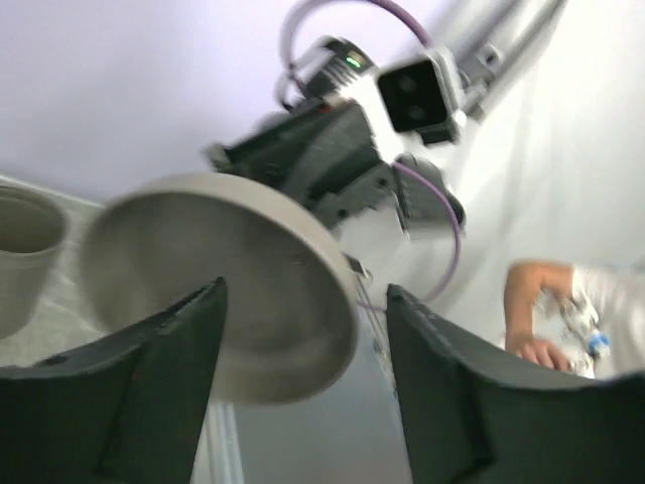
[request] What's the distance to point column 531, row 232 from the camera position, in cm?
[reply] 134.4 cm
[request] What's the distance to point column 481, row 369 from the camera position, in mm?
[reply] 71 mm
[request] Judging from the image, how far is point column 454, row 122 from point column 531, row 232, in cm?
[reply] 128.3 cm
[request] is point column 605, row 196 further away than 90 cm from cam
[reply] Yes
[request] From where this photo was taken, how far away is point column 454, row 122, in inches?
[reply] 9.2 in
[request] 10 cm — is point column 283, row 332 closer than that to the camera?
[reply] No
